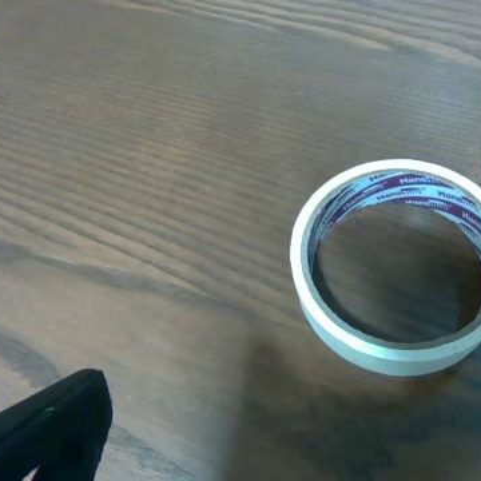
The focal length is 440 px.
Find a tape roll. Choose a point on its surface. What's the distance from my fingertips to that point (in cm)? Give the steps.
Where the fingertips would meet: pixel (300, 395), depth ~ 9.5 cm
Tape roll: pixel (401, 181), depth ~ 19.7 cm
Forward = object depth - fingertip depth = 19.7 - 9.5 = 10.2 cm
Right of the fingertips ~ 4.5 cm
Down from the fingertips ~ -6.1 cm
Distance = sqrt(forward**2 + right**2 + down**2) = sqrt(10.2**2 + 4.5**2 + (-6.1)**2) = 12.7 cm
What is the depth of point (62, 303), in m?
0.202
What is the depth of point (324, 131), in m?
0.238
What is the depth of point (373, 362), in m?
0.164
